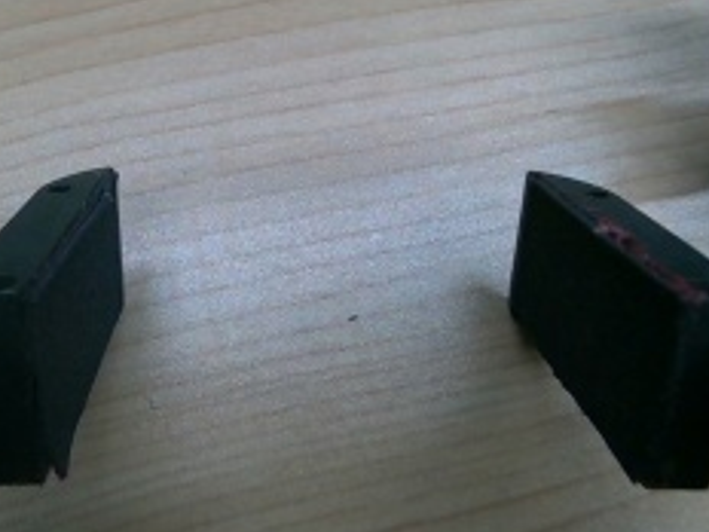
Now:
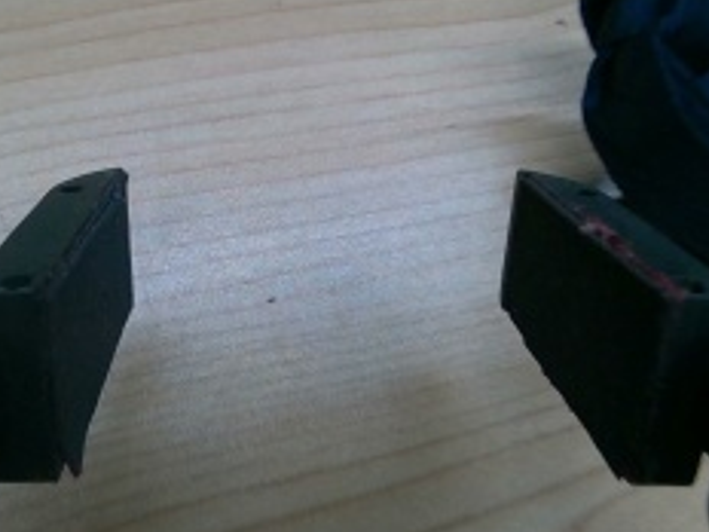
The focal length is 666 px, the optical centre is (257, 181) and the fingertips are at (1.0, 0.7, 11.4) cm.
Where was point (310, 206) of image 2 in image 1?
[393, 207]
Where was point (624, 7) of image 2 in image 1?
out of view
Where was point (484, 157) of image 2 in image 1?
[593, 146]
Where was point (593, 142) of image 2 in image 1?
out of view
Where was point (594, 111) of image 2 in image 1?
out of view
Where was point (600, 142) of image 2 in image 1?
out of view
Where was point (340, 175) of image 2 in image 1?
[426, 171]
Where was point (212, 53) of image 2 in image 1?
[274, 36]
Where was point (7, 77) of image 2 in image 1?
[51, 70]
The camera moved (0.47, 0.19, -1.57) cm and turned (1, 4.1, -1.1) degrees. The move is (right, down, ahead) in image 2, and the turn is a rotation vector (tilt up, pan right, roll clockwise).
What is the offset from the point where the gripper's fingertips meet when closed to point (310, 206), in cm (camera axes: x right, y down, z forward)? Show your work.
In image 1: (393, 207)
Lens distortion: small
With the camera's turn undone = (393, 207) rotated by (-1, -4.1, 1.1) degrees = (343, 220)
Shift in x = 343 - 310 = 33 px
Pixels from centre = 343 - 257 = 86 px
Depth = (focal length * move right - pixels from centre * move ahead) / shift = (666 * 0.47 - 86 * (-1.57)) / 33 = (313.02 - (-135.02)) / 33 = 448.04 / 33 = 13.6 cm
Right of the camera = (x - centre x) * depth / focal length = (310 - 257) * 13.6 / 666 = 1.1 cm
Down from the camera = (y - centre y) * depth / focal length = (206 - 181) * 13.6 / 666 = 0.5 cm
Offset = (right, down, depth) - fingertips = (1.1, 0.5, 13.6) - (1.0, 0.7, 11.4) = (0.1, -0.2, 2.2) cm
Between the fingers? no
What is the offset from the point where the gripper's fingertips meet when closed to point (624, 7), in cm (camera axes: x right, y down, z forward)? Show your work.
In image 1: out of view, so can't triangulate
Depth by eye ~ 12.0 cm
Right of the camera = (x - centre x) * depth / focal length = (624 - 257) * 12.0 / 666 = 6.6 cm
Down from the camera = (y - centre y) * depth / focal length = (7 - 181) * 12.0 / 666 = -3.1 cm
Offset = (right, down, depth) - fingertips = (6.6, -3.1, 12.0) - (1.0, 0.7, 11.4) = (5.6, -3.8, 0.6) cm
Between the fingers? no
